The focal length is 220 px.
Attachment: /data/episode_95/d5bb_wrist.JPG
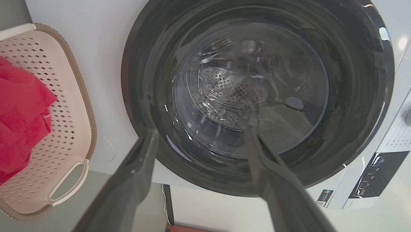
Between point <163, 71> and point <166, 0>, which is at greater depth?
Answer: Point <163, 71>.
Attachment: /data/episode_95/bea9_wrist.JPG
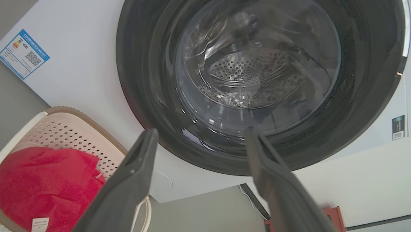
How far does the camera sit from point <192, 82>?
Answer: 49.5 cm.
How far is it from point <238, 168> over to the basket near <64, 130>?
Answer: 41.0 cm.
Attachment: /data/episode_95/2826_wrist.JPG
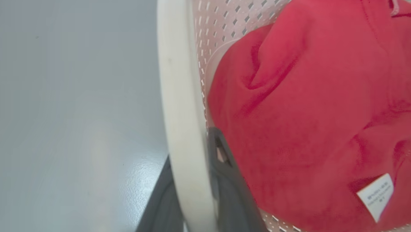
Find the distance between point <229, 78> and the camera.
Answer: 17.9 cm.
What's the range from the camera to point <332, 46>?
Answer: 16.0 cm.
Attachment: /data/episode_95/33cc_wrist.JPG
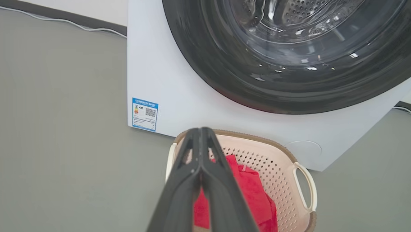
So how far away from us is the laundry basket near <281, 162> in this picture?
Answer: 57.2 cm.
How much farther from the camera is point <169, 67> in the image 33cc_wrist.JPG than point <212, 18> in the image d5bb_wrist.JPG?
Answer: 12.3 cm.
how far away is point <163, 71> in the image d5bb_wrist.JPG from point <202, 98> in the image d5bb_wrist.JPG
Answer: 11.9 cm.
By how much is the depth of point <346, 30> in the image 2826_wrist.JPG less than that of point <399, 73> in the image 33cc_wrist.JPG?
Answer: 25.1 cm.
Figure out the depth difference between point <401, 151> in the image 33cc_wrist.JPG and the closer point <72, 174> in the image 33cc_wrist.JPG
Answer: 40.0 cm.
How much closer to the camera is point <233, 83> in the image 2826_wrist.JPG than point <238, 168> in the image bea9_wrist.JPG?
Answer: 37.8 cm.
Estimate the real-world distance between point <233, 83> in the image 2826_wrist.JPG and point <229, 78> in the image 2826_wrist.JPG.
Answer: 0.8 cm.
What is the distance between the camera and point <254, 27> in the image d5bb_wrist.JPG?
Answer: 42.3 cm.
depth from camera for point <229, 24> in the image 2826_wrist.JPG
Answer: 19.0 cm.
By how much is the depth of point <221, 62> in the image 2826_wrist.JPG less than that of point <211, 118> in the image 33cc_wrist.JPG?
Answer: 42.4 cm.
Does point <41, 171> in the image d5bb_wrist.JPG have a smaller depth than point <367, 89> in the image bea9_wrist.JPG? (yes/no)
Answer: No.
